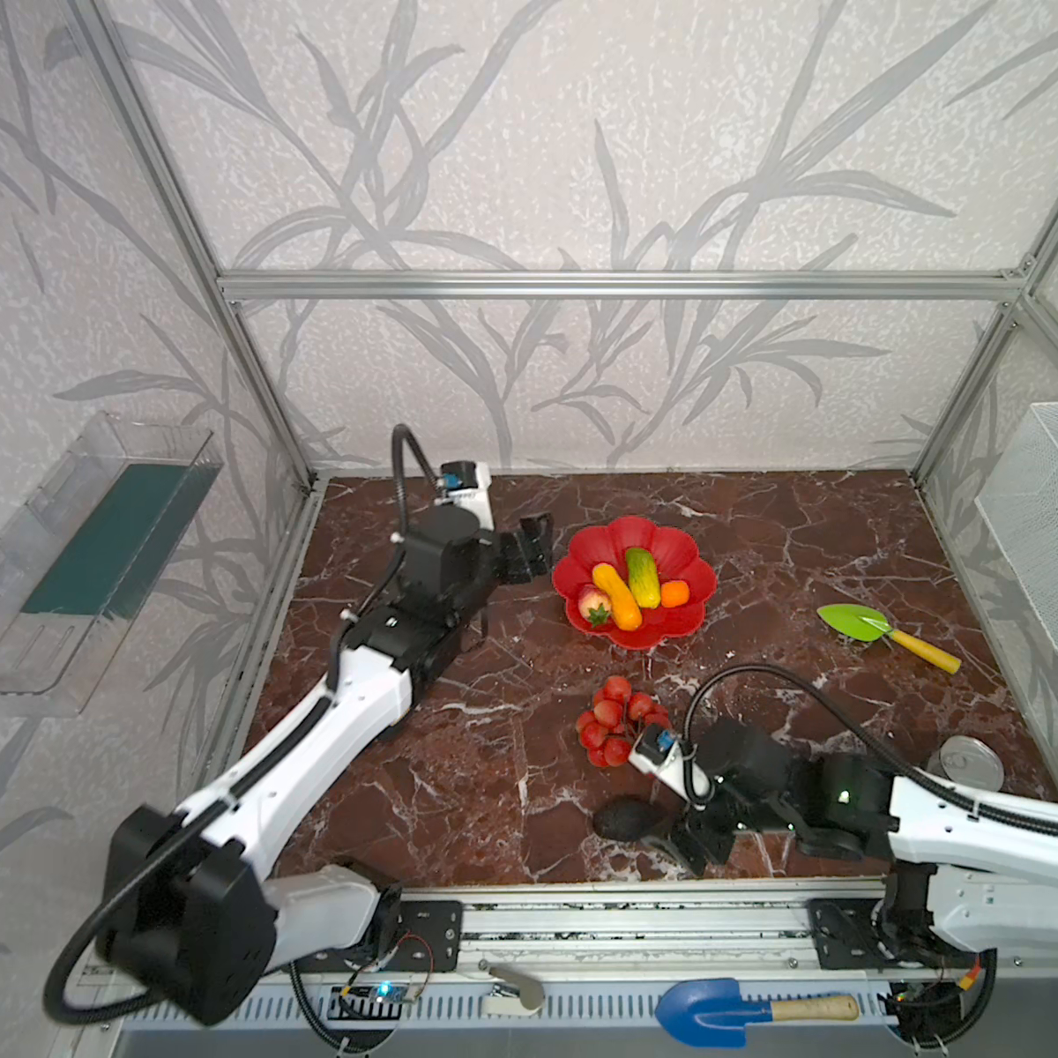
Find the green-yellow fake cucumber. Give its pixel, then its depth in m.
(642, 568), 1.044 m
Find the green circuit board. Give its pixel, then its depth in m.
(351, 1002), 0.742 m
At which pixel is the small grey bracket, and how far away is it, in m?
(515, 992), 0.712 m
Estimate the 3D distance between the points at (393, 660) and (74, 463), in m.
0.48
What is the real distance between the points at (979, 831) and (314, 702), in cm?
52.0
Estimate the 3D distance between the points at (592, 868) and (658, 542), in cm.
50.4
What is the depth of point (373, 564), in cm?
111.0
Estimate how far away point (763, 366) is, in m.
1.11
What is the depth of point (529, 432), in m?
1.21
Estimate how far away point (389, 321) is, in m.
1.03
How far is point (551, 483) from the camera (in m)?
1.23
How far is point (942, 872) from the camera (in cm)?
64.9
